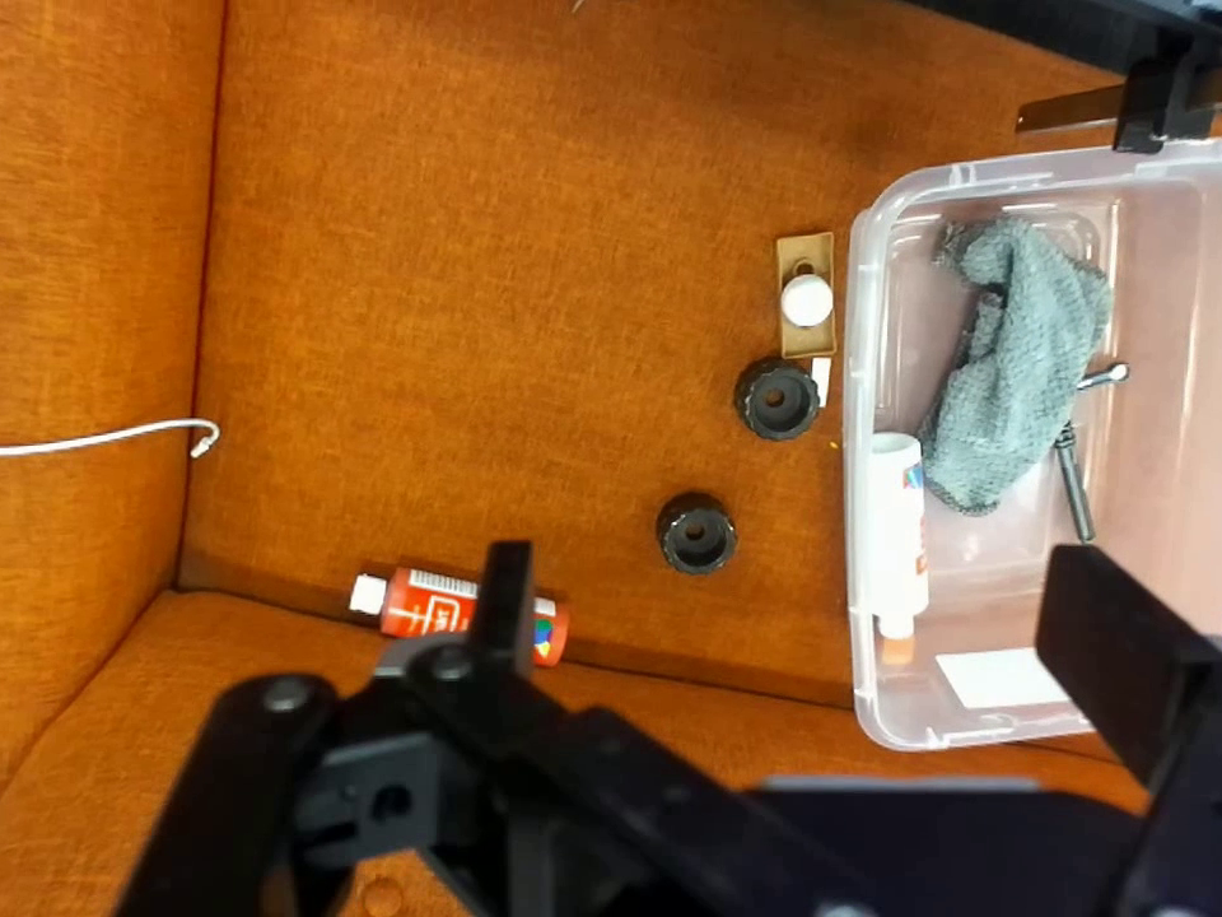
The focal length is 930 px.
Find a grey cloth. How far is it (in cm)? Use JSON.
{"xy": [1002, 409], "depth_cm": 67.2}
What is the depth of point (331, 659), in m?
0.698
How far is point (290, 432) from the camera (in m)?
0.710
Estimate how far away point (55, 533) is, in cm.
59.1
